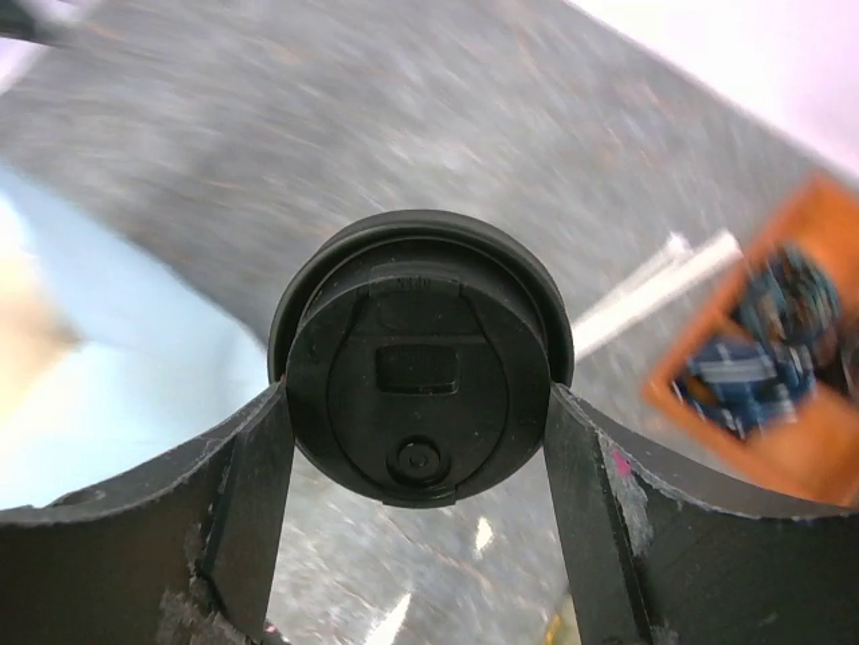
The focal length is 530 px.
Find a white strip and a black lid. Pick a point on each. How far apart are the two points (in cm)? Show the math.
White strip: pixel (720, 251), depth ≈ 52.3 cm
Black lid: pixel (422, 341), depth ≈ 13.2 cm
Offset in the image plane ≈ 30.5 cm
Depth offset = 52.3 - 13.2 = 39.1 cm
Straight-line distance = √(offset in the image plane² + depth offset²) = √(30.5² + 39.1²) = 49.6 cm
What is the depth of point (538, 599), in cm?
46.2
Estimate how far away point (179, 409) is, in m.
0.526
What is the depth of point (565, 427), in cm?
12.5
